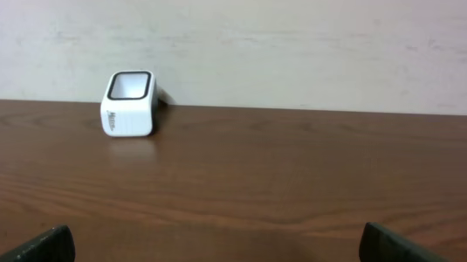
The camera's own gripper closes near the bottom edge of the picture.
Query: how far left-right is the white barcode scanner relative to the hand
1. 0.148 meters left
2. 0.148 meters right
Result: 1
Query: How far does the camera sit from the white barcode scanner?
1. 0.476 meters
2. 0.296 meters
Result: 1
